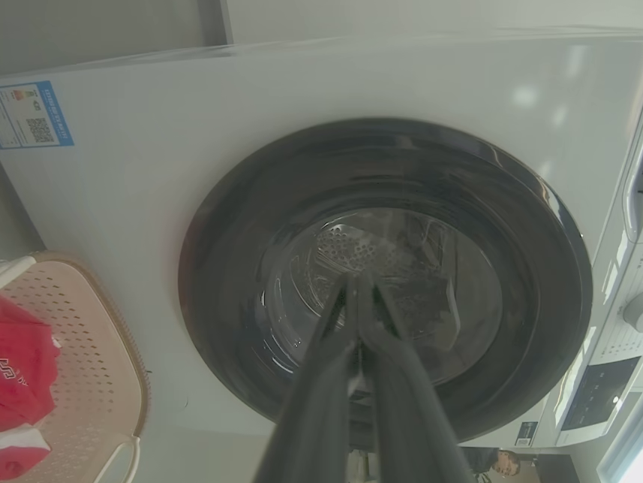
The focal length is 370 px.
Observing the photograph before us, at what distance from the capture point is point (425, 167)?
1.166 ft

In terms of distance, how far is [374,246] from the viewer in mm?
475

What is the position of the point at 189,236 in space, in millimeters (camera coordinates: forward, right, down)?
(444, -150, -5)

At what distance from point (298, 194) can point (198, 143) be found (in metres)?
0.12

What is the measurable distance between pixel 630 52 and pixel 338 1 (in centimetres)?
78.1

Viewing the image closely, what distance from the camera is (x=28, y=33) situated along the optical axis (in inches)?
21.55

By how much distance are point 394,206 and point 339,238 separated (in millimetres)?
100

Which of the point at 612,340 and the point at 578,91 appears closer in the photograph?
the point at 578,91

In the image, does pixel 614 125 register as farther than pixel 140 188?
No

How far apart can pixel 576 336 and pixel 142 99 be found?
543 mm

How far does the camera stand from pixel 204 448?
978mm

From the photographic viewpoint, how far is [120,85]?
403 millimetres

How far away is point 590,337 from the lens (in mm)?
434

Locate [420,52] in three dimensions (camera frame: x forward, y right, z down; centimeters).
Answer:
(32.7, 8.9, -17.1)

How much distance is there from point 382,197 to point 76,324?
0.43m

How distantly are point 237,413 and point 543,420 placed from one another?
1.684 ft

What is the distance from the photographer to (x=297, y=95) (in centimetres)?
36.6

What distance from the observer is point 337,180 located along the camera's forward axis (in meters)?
0.38

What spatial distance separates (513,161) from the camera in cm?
33.6

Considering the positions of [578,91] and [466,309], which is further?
[466,309]

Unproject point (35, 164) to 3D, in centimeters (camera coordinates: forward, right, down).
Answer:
(47.3, -34.0, -9.1)
